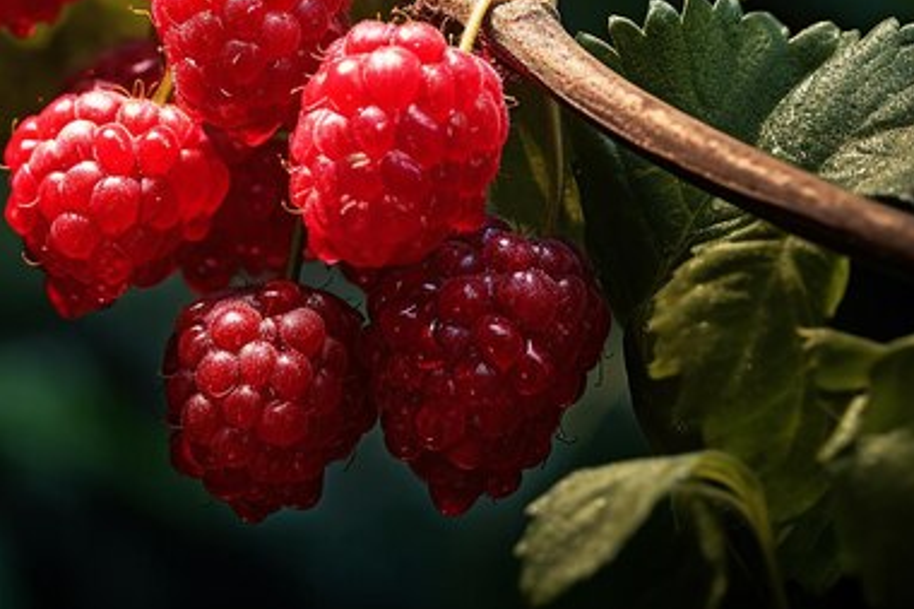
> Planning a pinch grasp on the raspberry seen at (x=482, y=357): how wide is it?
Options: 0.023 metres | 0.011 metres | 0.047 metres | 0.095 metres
0.023 metres
